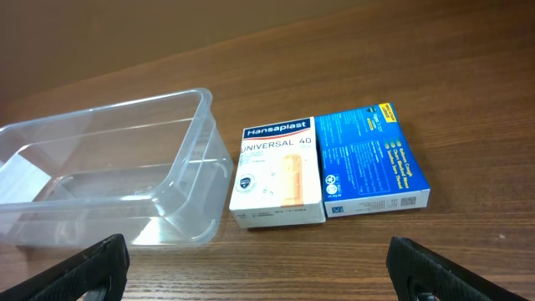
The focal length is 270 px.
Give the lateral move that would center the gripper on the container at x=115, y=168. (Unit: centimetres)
From here, 21.4 centimeters left.

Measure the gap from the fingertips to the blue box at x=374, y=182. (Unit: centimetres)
About 15.4 centimeters.

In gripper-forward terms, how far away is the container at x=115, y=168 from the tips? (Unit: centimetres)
About 26.4 centimeters.

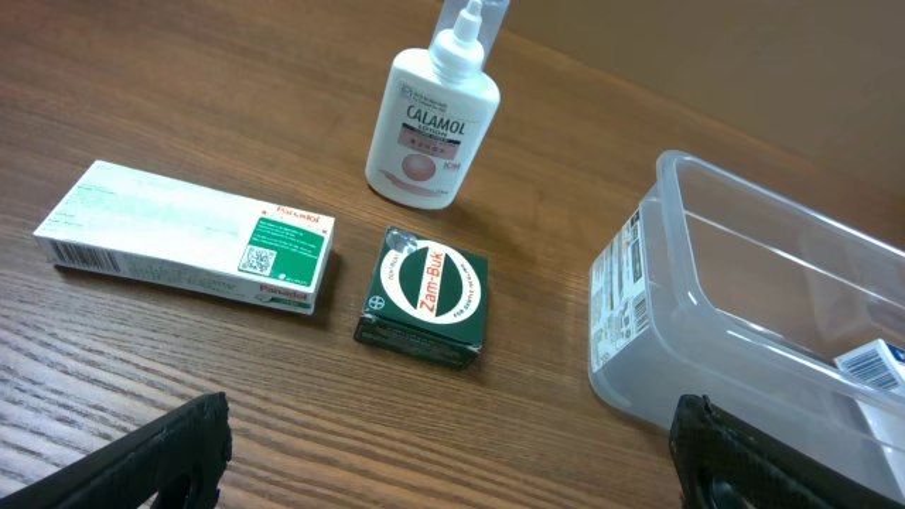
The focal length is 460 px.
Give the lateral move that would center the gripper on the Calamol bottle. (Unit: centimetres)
From here, 0.6 centimeters left.

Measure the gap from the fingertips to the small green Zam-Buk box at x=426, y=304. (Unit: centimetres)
About 13.8 centimeters.

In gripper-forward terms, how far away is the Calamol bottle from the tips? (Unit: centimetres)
About 18.5 centimeters.

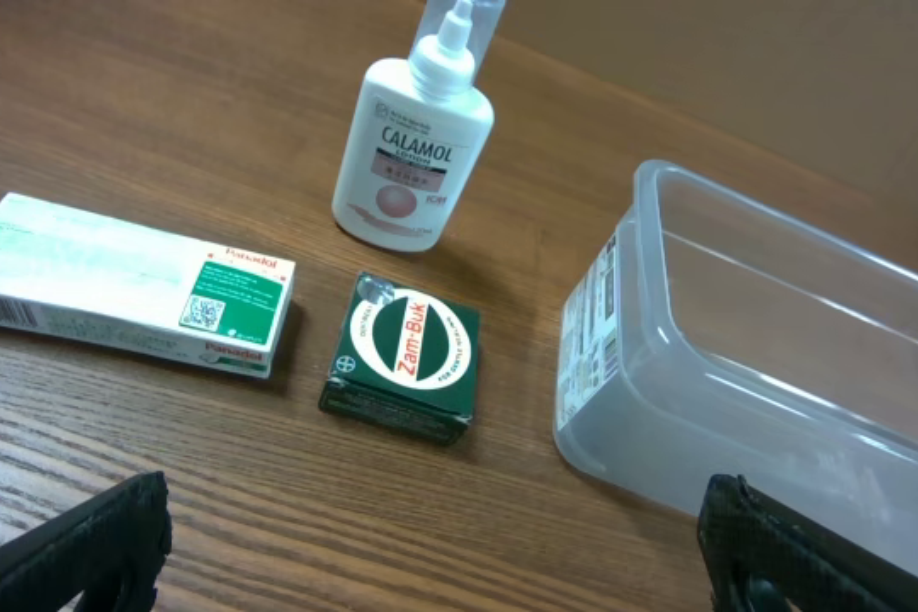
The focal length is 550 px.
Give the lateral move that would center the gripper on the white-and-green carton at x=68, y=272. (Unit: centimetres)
From here, 14.0 centimeters left.

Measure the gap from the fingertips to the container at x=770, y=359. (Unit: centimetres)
About 31.4 centimeters.

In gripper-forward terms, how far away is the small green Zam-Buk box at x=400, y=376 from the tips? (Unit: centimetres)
About 12.1 centimeters.

